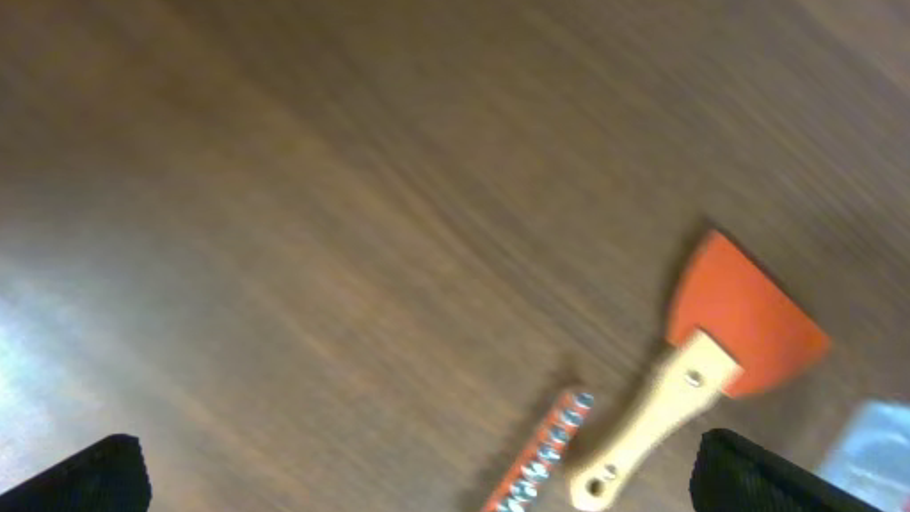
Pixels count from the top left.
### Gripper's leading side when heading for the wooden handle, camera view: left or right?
Right

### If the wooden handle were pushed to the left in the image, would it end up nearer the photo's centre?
Yes

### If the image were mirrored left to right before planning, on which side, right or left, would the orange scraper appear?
Left

